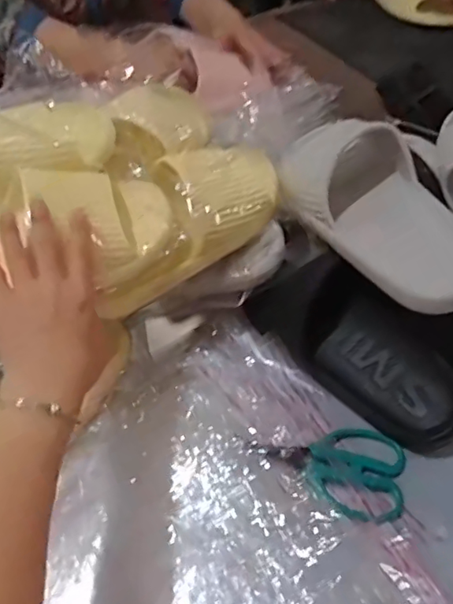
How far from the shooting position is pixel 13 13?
0.881 m

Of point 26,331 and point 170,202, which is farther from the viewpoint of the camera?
point 170,202

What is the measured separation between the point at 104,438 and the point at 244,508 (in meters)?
0.142

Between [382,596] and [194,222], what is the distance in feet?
1.137

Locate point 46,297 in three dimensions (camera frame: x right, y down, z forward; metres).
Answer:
(-0.130, -0.002, 0.391)

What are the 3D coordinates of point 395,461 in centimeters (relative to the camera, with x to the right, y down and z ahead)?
(15.2, 14.5, 48.2)

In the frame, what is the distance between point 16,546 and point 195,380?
276mm

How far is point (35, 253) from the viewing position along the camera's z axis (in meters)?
0.408

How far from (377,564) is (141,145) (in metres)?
0.418

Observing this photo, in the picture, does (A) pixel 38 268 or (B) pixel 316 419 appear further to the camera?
(B) pixel 316 419

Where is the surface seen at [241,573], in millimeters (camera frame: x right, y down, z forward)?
(12, 213, 409)

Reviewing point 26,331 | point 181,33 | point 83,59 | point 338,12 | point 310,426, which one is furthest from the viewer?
point 338,12

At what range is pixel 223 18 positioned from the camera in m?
0.980

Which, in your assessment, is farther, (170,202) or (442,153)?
(442,153)

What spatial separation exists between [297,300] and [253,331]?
0.214 feet

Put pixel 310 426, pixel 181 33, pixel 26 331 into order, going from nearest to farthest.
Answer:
pixel 26 331, pixel 310 426, pixel 181 33

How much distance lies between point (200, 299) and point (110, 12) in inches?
31.37

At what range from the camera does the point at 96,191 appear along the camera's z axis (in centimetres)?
47.7

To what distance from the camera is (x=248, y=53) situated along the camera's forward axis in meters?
0.906

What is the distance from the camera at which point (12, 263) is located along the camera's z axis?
15.78 inches

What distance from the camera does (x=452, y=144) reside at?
60.9 centimetres

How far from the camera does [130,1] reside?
3.729ft

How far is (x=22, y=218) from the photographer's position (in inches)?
16.44
